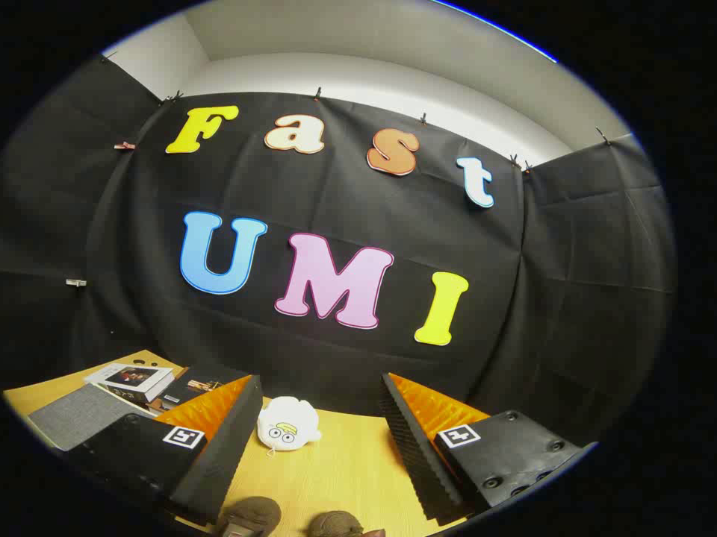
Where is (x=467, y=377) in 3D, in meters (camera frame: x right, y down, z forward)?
(0.488, 0.521, 0.885)

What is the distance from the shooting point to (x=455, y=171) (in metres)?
0.930

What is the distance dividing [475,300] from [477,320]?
0.305ft

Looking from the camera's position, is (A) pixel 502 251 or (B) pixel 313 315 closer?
(B) pixel 313 315

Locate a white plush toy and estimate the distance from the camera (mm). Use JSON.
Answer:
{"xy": [287, 425], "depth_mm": 421}

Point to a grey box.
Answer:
(81, 418)

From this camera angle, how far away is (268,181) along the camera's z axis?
2.580 ft

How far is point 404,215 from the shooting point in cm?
86.4

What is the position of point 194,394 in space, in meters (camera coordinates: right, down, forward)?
(-0.361, 0.330, 0.390)

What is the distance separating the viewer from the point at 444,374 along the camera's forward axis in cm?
86.6

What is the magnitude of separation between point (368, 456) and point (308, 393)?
1.302 feet

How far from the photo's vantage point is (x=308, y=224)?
805 millimetres

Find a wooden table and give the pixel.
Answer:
(334, 477)

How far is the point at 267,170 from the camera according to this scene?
2.581 ft

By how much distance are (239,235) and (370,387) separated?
0.789 metres

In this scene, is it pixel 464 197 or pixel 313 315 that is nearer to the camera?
pixel 313 315

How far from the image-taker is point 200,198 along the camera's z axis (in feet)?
2.434

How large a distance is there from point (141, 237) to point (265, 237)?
52.6 centimetres

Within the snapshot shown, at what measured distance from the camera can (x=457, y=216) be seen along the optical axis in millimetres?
904
